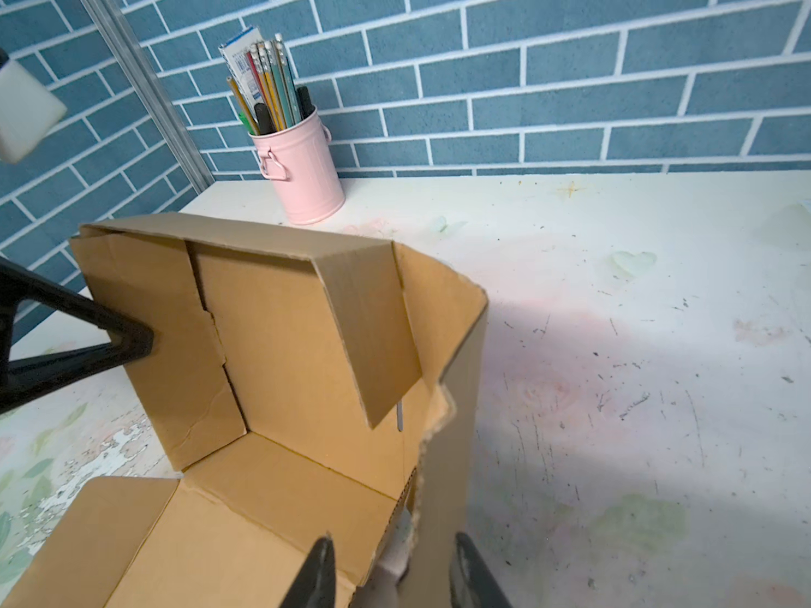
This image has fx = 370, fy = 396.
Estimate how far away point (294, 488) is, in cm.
23.9
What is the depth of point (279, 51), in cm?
40.7
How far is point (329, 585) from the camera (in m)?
0.082
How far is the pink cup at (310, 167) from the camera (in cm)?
49.1
